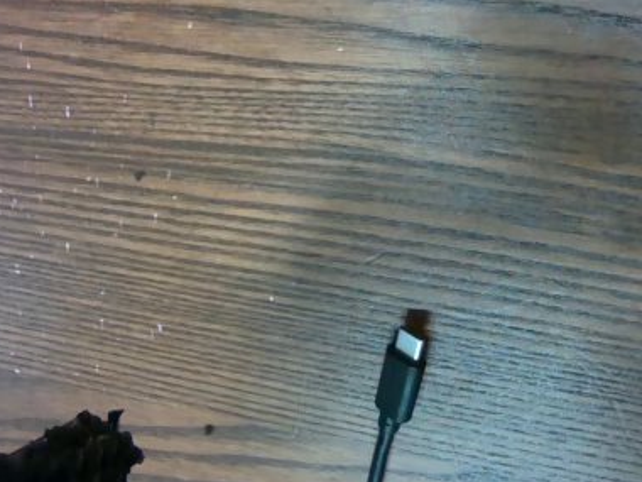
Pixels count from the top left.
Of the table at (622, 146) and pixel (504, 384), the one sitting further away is pixel (504, 384).
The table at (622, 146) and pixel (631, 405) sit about 0.068 m from each other.
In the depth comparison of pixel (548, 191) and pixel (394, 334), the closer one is pixel (548, 191).
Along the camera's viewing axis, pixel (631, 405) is 0.134 m out.
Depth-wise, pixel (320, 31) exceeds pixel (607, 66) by 0.022 m.
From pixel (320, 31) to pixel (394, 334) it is 0.082 m.
